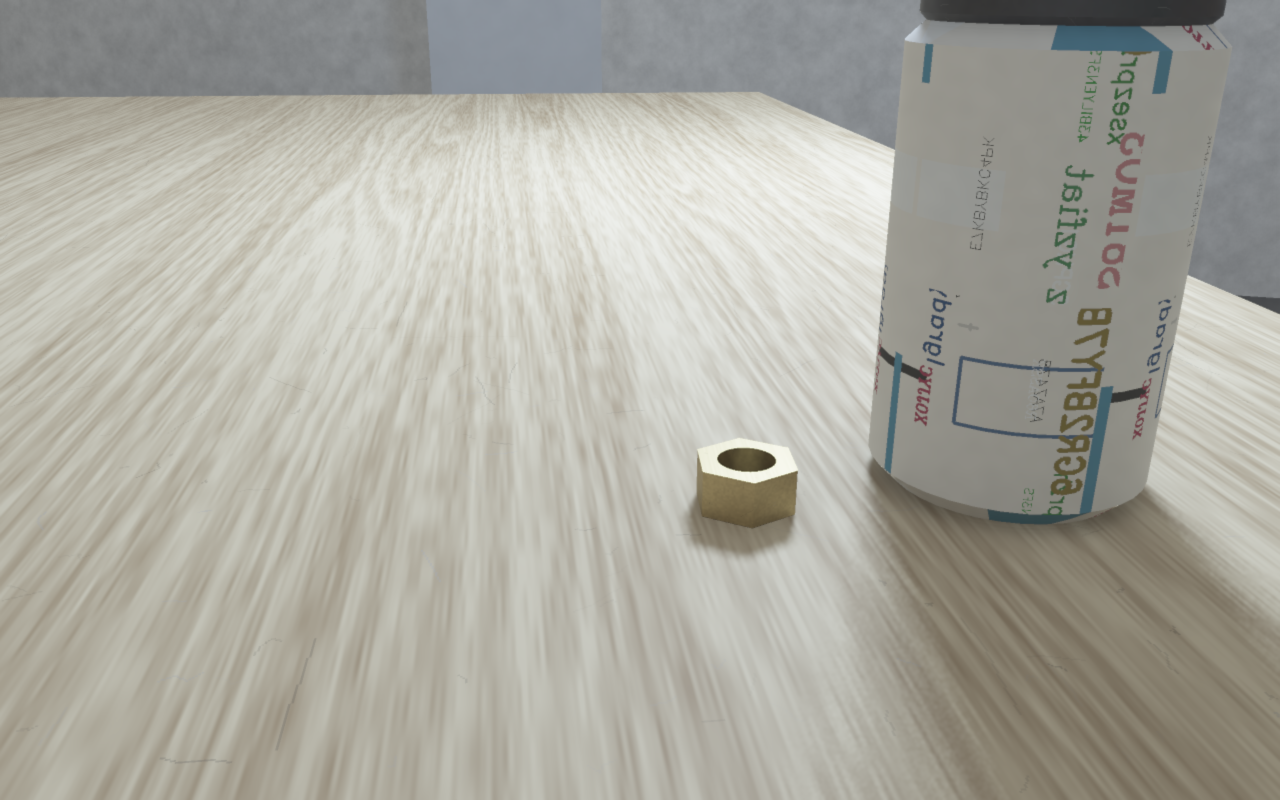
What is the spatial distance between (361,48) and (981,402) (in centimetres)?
332.7

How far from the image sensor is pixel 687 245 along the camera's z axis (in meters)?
0.590

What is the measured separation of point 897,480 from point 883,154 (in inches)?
25.76

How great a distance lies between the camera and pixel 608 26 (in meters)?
3.076

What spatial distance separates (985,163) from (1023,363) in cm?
5.0

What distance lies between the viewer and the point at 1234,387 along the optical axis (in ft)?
1.269

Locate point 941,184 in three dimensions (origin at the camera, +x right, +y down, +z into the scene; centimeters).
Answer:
(7.5, -5.4, 26.7)

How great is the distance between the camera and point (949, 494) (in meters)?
0.288

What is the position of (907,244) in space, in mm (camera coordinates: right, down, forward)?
(71, -41, 282)

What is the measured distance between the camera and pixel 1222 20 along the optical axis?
2704 millimetres

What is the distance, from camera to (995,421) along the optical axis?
0.902ft

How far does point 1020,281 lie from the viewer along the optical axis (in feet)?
0.856

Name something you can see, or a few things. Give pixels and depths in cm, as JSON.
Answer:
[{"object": "jar", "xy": [1040, 248], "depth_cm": 25.7}]

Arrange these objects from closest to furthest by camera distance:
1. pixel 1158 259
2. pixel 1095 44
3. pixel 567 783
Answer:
pixel 567 783
pixel 1095 44
pixel 1158 259

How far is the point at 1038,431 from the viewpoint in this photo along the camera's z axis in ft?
0.894

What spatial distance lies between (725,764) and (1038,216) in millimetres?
147

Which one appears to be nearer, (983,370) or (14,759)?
(14,759)

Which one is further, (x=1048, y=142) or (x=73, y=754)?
(x=1048, y=142)
